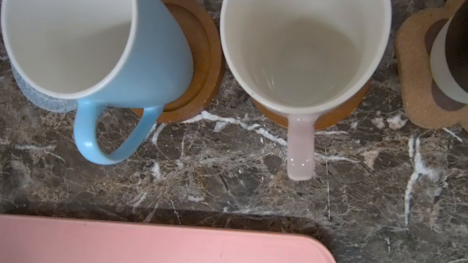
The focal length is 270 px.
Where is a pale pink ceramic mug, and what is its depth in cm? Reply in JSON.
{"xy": [306, 3], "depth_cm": 17.4}
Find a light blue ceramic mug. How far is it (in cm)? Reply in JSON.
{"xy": [71, 24], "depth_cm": 18.2}
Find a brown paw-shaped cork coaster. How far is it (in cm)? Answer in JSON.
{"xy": [432, 111], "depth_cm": 21.9}
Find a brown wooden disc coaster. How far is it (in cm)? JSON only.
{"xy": [194, 19], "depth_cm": 24.0}
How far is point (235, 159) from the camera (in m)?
0.250
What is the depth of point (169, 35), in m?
0.178
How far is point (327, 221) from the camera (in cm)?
24.0
